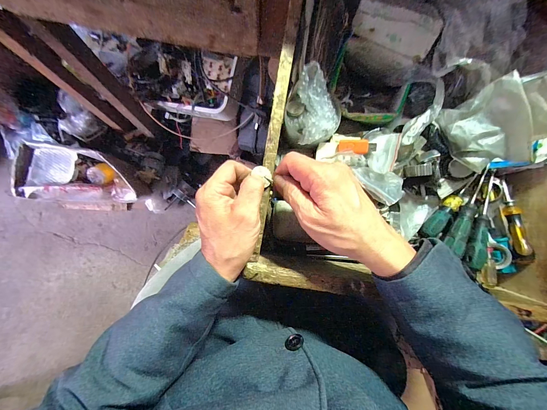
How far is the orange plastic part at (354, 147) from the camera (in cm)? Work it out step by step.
Endpoints: (337, 145), (369, 147)
True size ≈ 4.4 cm
Apparent size = sqrt((369 - 337)^2 + (147 - 145)^2) = 32 px
Focal length ≈ 240 px
Depth = focal length * true size / apparent size = 240 * 4.4 / 32 = 33.0 cm
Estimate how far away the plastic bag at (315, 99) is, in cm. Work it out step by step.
Endpoints: (312, 60), (312, 146)
True size ≈ 11.4 cm
Apparent size = 146 - 60 = 86 px
Depth = focal length * true size / apparent size = 240 * 11.4 / 86 = 31.8 cm
